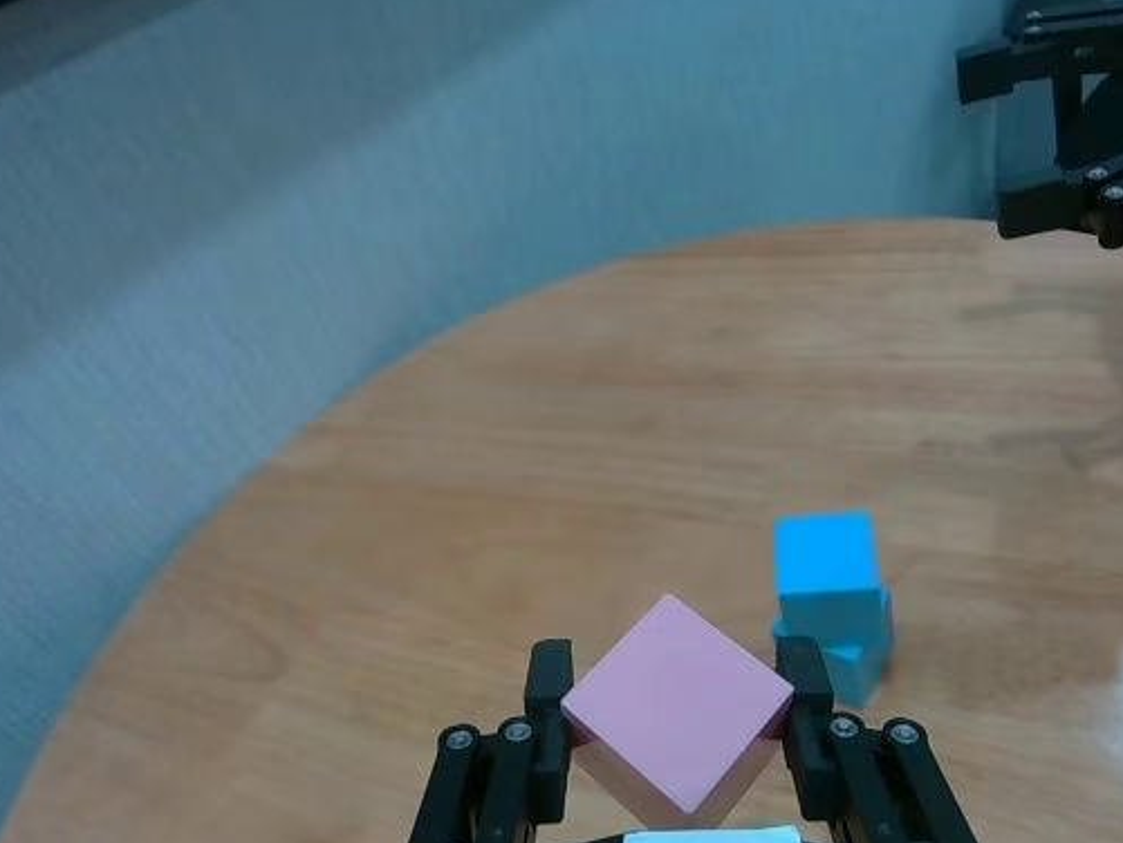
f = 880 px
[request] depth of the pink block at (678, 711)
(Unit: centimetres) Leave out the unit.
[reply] 15.3
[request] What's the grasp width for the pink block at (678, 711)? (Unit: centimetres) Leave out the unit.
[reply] 3.3
